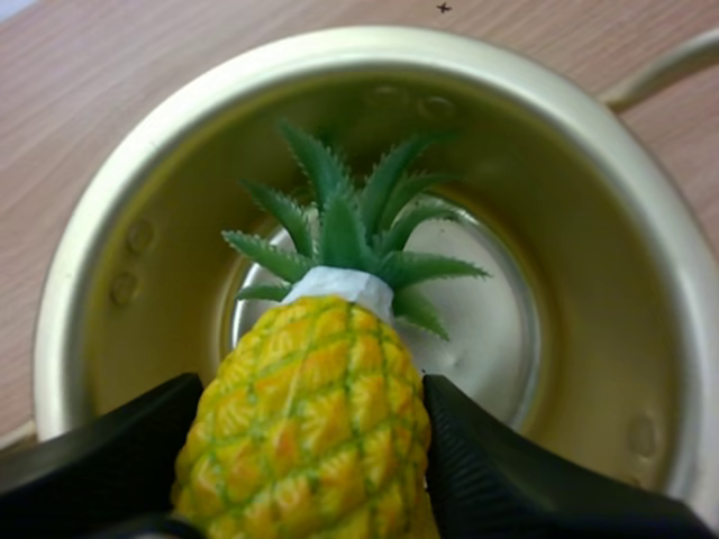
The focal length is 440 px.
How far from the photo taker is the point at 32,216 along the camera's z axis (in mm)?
197

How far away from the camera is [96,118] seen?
0.646 feet

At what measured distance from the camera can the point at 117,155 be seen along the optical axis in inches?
4.77

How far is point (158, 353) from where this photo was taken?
5.86 inches

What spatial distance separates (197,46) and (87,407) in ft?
0.516

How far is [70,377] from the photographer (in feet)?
0.369

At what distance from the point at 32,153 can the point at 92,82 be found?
0.043 metres

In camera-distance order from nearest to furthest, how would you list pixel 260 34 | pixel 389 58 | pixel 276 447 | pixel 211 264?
pixel 276 447
pixel 389 58
pixel 211 264
pixel 260 34

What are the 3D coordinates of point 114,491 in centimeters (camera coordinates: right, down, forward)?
(-4.6, 4.0, 7.9)

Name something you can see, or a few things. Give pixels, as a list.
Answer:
- crown [347,235]

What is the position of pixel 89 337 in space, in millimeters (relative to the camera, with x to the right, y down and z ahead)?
(-74, 18, 118)

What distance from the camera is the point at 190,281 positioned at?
15.9 cm

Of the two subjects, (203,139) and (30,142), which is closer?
(203,139)

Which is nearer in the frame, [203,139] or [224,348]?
[203,139]

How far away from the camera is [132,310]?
135 mm

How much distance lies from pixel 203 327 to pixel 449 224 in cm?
10.5

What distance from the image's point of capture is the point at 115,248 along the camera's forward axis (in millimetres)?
122
